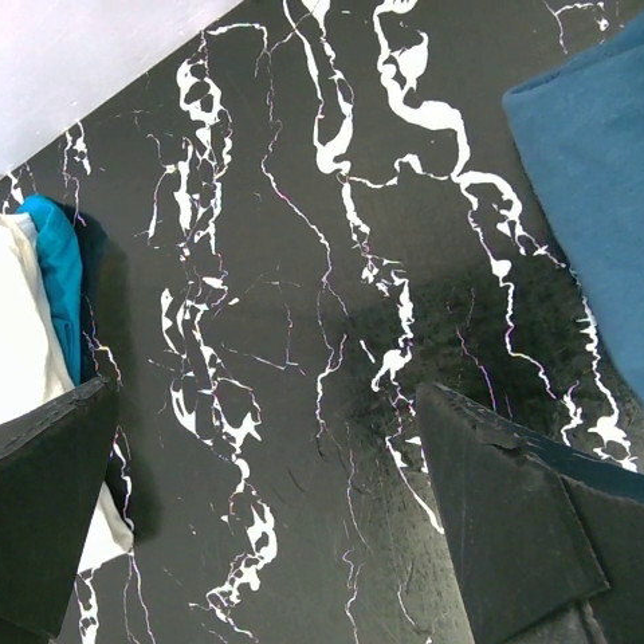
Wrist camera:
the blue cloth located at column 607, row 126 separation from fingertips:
13.1 centimeters
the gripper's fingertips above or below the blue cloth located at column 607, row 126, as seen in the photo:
below
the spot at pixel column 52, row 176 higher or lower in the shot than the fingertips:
higher
